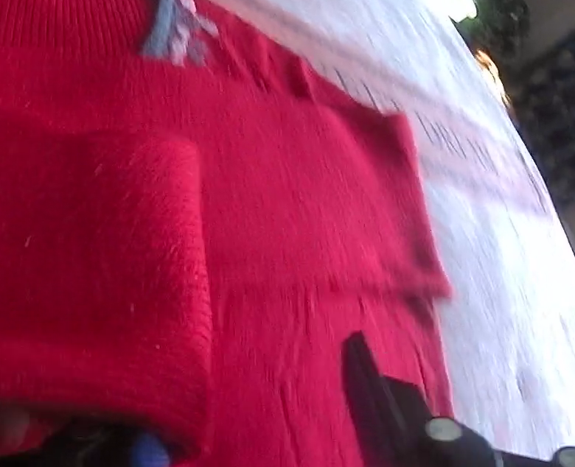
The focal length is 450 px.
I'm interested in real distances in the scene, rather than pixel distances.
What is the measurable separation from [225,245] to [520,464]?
13.1 cm

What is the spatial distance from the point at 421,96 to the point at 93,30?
0.385m

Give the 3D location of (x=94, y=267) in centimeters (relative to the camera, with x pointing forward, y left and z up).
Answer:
(10.7, 4.9, -0.8)

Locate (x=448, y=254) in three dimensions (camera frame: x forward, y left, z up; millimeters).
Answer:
(329, -123, -16)

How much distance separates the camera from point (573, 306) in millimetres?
595

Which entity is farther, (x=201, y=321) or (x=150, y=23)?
(x=150, y=23)

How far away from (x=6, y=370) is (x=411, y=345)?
20.6cm

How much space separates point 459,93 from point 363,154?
0.428m

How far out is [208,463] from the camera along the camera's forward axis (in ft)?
0.428

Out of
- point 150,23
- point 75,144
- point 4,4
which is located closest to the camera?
point 75,144

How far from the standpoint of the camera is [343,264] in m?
0.219

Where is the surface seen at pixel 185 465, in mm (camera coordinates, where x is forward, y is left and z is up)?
(125, 31, -72)

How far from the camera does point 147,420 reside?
0.088 meters

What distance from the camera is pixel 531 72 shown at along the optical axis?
8.078 ft

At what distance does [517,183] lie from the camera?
24.47 inches

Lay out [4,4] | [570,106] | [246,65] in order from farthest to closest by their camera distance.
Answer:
[570,106]
[246,65]
[4,4]

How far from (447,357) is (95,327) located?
23.1 cm

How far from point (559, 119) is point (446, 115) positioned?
7.764ft

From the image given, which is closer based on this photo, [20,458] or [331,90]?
[20,458]

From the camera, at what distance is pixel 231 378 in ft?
0.495

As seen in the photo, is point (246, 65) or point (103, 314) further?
point (246, 65)

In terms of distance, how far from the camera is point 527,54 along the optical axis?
8.196 ft

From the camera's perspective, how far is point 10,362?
8.4 centimetres
